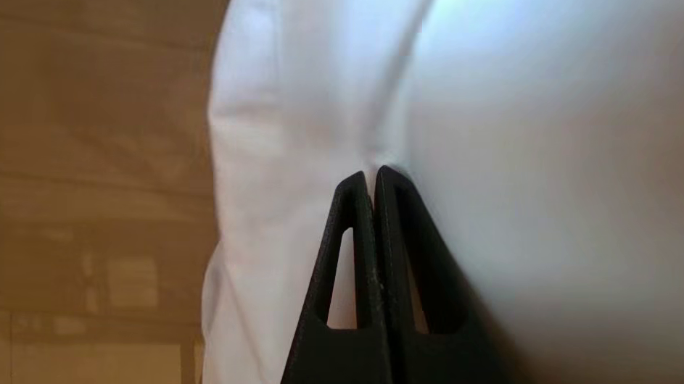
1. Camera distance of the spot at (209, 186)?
Estimated at 67.9 cm.
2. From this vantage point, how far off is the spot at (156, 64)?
The depth is 63.2 cm.
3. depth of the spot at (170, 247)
69.2 cm.
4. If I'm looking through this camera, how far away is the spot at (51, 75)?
Approximately 61.3 cm.
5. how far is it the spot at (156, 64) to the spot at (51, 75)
My estimate is 13.7 cm.
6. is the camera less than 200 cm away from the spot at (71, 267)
Yes
